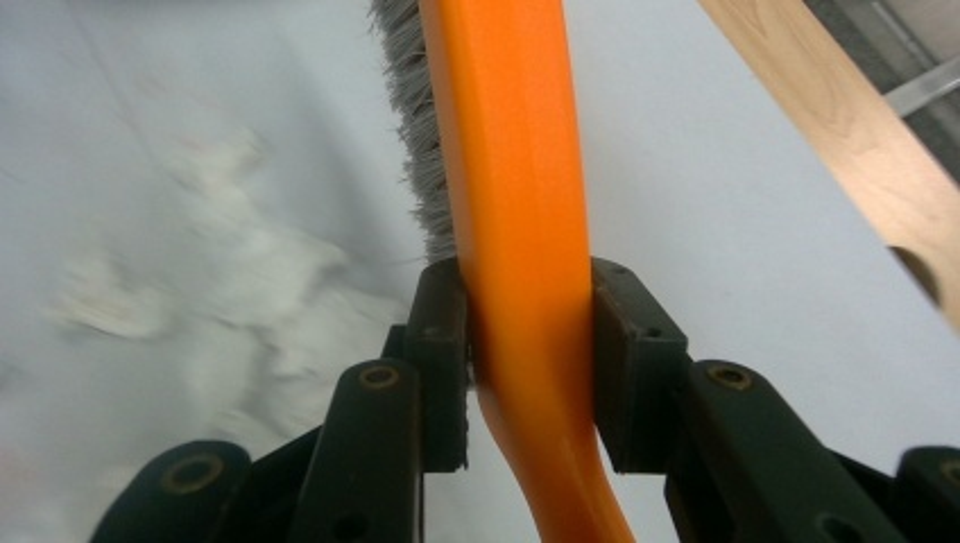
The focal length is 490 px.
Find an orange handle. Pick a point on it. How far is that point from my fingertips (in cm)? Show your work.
Where the fingertips would meet: pixel (518, 299), depth: about 11.2 cm
Orange handle: pixel (499, 57), depth: about 7.9 cm
Forward = object depth - fingertip depth = 7.9 - 11.2 = -3.3 cm
Right of the fingertips: about -0.6 cm
Down from the fingertips: about -4.1 cm
Total distance = sqrt(forward^2 + right^2 + down^2) = sqrt((-3.3)^2 + (-0.6)^2 + (-4.1)^2) = 5.3 cm
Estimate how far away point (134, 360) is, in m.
0.191
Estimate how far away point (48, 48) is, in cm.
21.9
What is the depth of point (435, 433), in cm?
7.6
